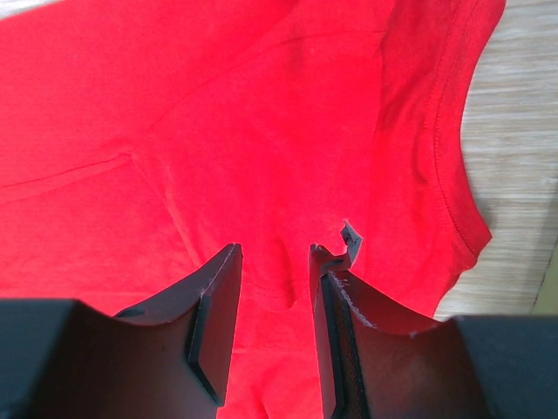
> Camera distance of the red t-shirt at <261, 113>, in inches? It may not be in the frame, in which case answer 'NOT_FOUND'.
9.3
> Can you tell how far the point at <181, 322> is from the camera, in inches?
2.6
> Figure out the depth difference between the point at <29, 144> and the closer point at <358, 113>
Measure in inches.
2.5
